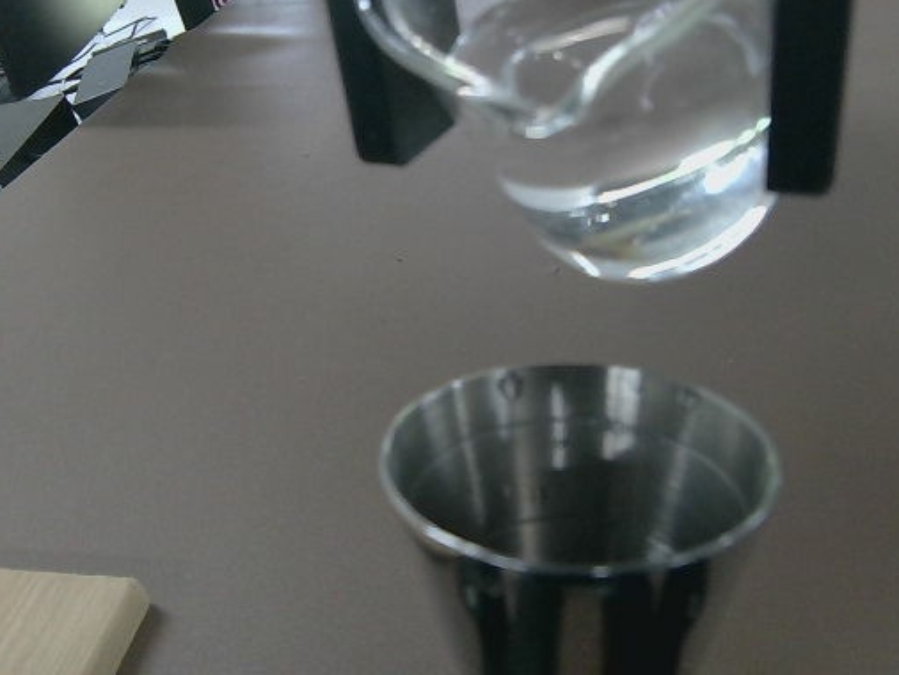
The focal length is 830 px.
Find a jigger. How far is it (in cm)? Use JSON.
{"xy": [580, 487], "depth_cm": 12.3}
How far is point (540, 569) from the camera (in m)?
0.081
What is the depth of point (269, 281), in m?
0.490
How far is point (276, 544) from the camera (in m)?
0.336
